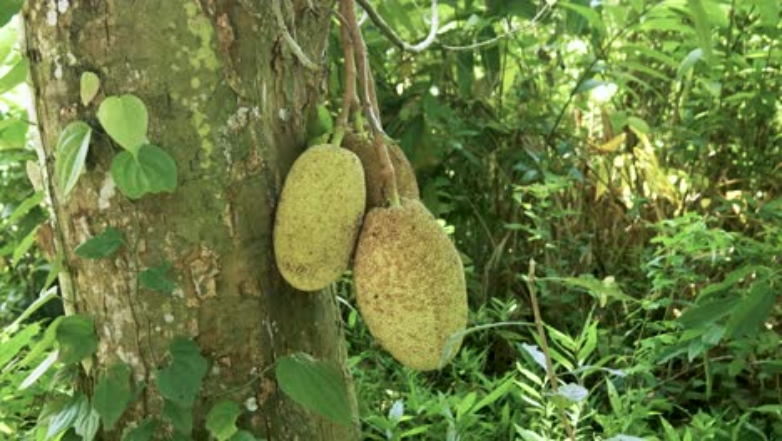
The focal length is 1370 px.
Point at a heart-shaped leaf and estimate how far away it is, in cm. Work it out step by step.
Location: (71, 154)
Opposite edges: (62, 194), (79, 121)
Span in the image = √((79 − 62)² + (194 − 121)²) = 75 px
Real span ≈ 15.1 cm
Depth = focal length × real span / span in the image = 1370 × 15.1 / 75 = 275.8 cm
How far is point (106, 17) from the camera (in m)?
2.76
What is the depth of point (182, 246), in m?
2.85
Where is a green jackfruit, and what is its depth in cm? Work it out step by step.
Location: (410, 284)
Opposite edges: (391, 207), (430, 370)
Span in the image = √((430 − 391)² + (370 − 207)²) = 168 px
Real span ≈ 34.8 cm
Depth = focal length × real span / span in the image = 1370 × 34.8 / 168 = 283.8 cm
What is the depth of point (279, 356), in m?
2.99
